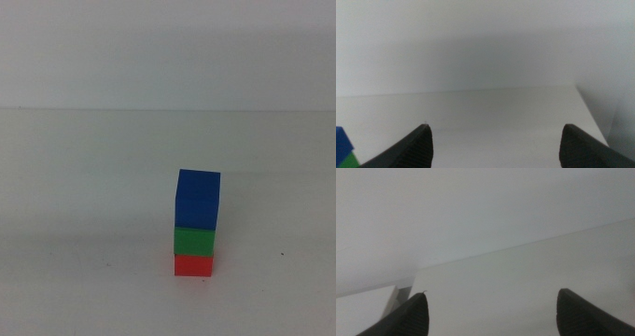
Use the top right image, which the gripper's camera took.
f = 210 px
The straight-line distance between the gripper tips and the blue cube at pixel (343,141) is 13 inches.
